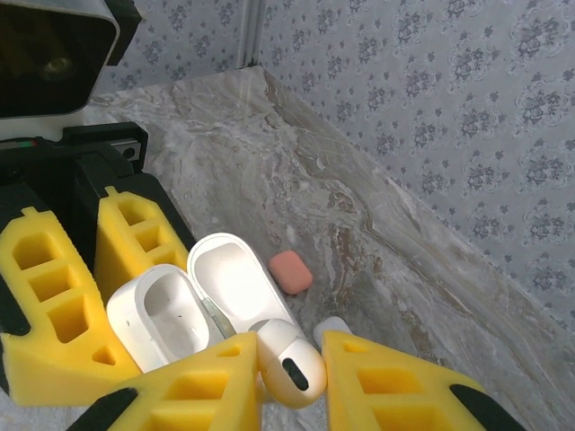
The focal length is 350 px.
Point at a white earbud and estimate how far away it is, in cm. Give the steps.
Location: (292, 367)
Endpoints: (279, 318), (302, 407)
Span in the image = √((302 − 279)² + (407 − 318)²) = 92 px
Actual span ≈ 2.2 cm
Distance = focal length × actual span / span in the image = 350 × 2.2 / 92 = 8.4 cm
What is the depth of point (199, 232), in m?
0.49
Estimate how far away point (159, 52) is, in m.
0.72
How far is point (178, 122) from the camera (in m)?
0.64
